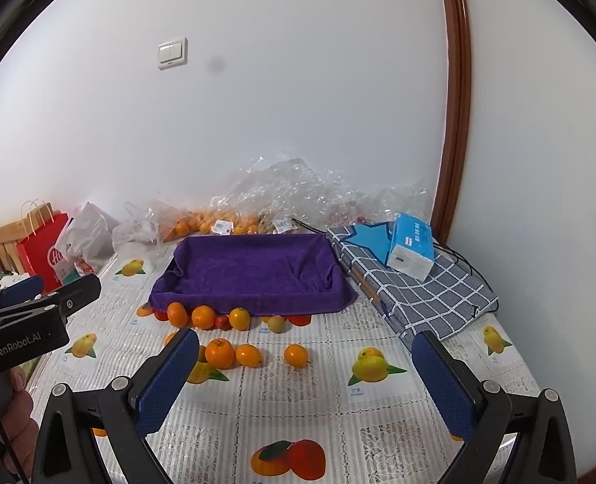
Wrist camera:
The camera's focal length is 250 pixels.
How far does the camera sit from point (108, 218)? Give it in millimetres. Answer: 719 millimetres
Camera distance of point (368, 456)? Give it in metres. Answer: 0.198 metres
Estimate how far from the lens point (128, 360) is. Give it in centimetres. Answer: 29.7 centimetres
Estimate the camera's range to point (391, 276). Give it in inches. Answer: 17.4 inches
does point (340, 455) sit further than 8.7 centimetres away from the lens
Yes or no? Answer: Yes
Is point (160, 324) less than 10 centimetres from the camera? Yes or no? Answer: No
